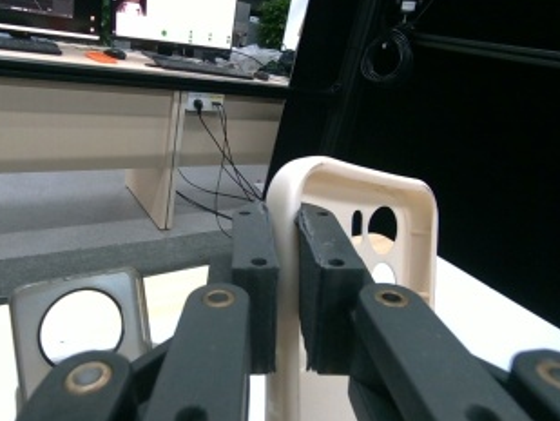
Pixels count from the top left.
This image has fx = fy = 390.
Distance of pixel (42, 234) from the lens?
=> Roughly 160.2cm from the viewpoint.
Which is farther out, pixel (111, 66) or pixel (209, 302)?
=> That would be pixel (111, 66).
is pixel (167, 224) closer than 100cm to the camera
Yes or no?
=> No.
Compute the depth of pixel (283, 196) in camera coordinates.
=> I'd estimate 10.5cm.
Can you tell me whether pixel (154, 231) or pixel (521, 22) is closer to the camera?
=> Pixel (521, 22), by the look of it.
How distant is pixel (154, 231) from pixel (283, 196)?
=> That's roughly 181.7cm.
